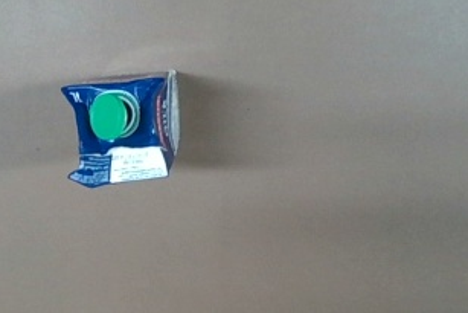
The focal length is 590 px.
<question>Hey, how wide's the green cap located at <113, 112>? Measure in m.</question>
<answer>0.033 metres</answer>
